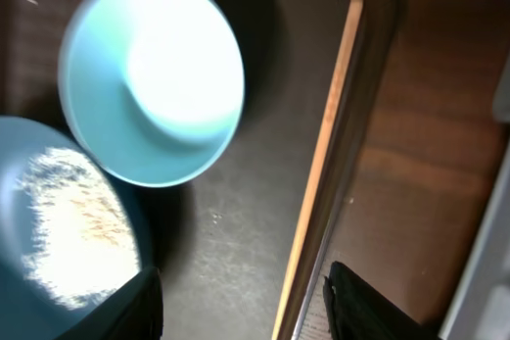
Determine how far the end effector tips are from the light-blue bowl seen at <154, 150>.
159 millimetres away.

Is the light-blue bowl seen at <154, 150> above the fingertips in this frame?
Yes.

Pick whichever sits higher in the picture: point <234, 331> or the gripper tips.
In the picture, the gripper tips appear higher than point <234, 331>.

